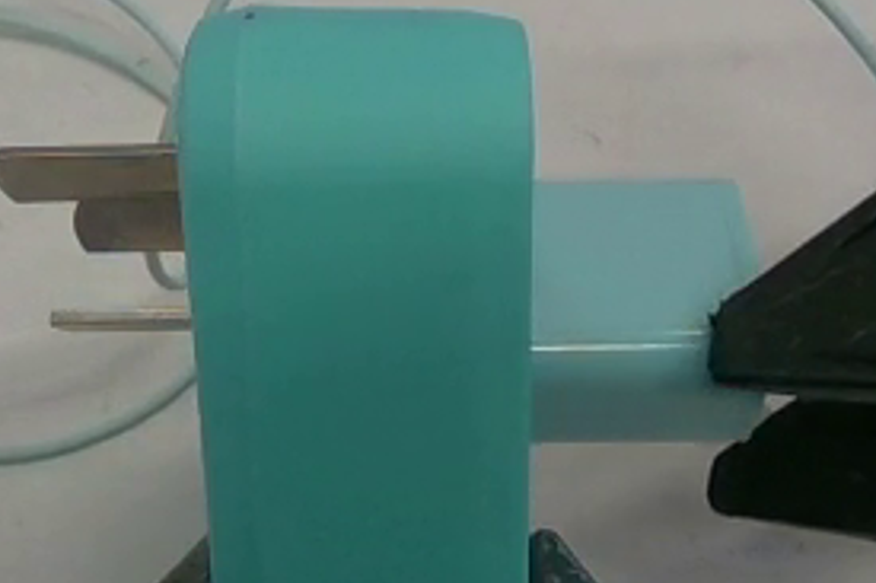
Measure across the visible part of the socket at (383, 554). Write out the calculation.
Real span ≈ 2.9 cm
Endpoints: (211, 554), (524, 554)
Span in pixels = 524 − 211 = 313 px
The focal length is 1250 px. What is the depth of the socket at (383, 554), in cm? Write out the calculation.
Distance = focal length × real span ÷ span in pixels = 1250 × 2.9 ÷ 313 = 11.6 cm
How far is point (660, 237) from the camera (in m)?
0.194
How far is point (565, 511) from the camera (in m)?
0.302
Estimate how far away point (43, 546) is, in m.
0.254
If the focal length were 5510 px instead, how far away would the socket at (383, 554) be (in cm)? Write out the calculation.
Distance = focal length × real span ÷ span in pixels = 5510 × 2.9 ÷ 313 = 51.1 cm
